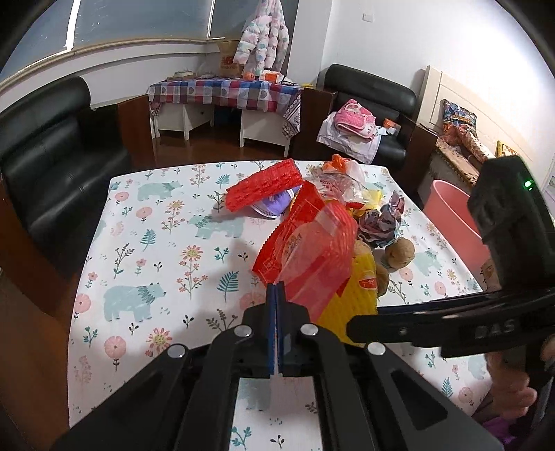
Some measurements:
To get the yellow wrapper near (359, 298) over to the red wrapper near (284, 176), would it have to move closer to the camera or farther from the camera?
Farther

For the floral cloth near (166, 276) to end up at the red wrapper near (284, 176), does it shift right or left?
Right

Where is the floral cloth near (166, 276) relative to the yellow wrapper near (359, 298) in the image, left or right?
Left

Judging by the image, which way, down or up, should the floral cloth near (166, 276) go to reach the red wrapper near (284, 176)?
Up

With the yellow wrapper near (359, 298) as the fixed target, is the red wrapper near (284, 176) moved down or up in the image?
Down

